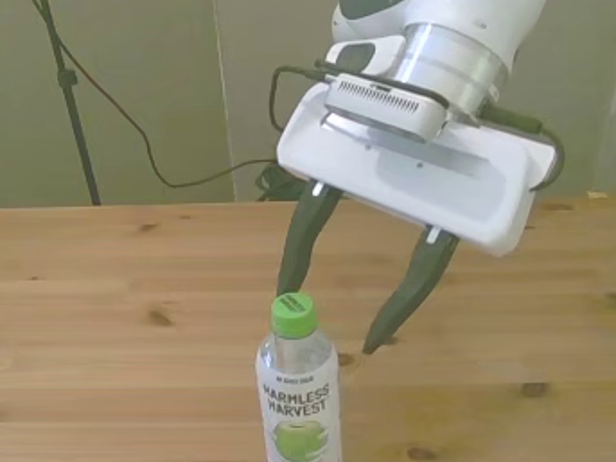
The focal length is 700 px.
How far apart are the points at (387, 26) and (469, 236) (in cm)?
19.5
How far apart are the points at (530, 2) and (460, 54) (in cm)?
6.7
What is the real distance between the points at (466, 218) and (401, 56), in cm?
12.6
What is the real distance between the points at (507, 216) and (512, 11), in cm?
14.9
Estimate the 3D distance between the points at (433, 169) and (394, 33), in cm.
14.0
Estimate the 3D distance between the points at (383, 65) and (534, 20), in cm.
11.4
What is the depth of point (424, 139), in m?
0.502
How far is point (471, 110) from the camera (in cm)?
49.0
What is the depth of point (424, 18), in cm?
49.7
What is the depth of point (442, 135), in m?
0.493
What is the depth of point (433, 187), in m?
0.486
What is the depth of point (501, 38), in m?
0.492
